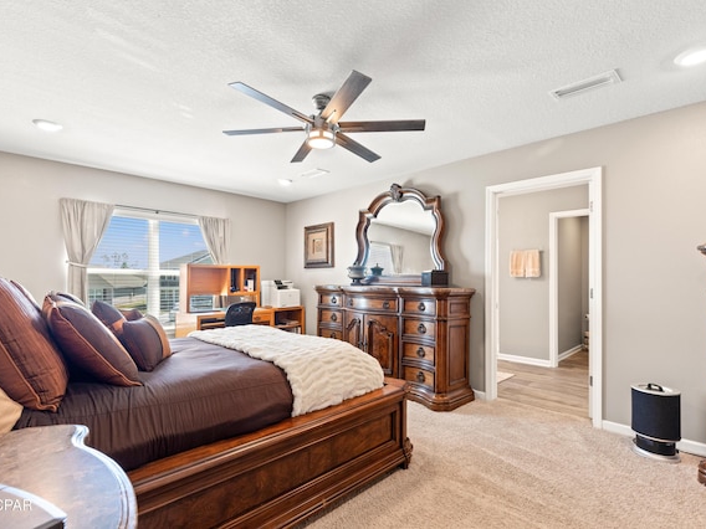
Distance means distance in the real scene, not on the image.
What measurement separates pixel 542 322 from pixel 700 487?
332 cm

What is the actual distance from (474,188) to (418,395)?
2235mm

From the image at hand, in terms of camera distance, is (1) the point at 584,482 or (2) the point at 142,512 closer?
(2) the point at 142,512

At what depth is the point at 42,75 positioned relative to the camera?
2240 mm

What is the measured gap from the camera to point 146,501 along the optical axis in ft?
4.27

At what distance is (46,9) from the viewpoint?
170 cm

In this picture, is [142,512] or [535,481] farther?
[535,481]

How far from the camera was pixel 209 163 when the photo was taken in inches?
158

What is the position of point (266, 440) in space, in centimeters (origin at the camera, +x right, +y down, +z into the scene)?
(-40, 82, 167)

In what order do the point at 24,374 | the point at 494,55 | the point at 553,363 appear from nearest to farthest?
the point at 24,374, the point at 494,55, the point at 553,363

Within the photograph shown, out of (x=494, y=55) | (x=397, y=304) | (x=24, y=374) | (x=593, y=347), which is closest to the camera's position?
(x=24, y=374)

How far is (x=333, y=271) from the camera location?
17.7ft

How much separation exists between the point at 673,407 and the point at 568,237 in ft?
12.8

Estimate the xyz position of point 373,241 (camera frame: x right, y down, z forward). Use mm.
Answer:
(263, -302, 4769)

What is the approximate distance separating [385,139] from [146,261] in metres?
3.44

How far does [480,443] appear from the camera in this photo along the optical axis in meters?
2.76

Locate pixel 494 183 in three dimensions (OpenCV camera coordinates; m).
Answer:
(1.44, -0.84, 3.77)

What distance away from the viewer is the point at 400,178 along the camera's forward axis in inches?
178

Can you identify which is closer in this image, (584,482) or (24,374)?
(24,374)

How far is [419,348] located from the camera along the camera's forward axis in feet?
12.0

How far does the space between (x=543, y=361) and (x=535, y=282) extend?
1165 mm

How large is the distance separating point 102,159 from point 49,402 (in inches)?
138

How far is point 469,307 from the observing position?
12.7 feet
